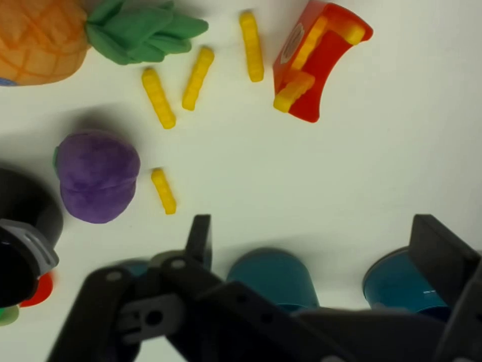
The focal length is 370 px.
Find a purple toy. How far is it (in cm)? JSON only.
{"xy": [96, 159], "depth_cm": 29.2}
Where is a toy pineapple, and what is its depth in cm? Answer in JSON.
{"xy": [8, 41], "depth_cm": 21.4}
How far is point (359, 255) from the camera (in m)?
0.468
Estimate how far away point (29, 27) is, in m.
0.216
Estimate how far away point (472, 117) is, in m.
0.357
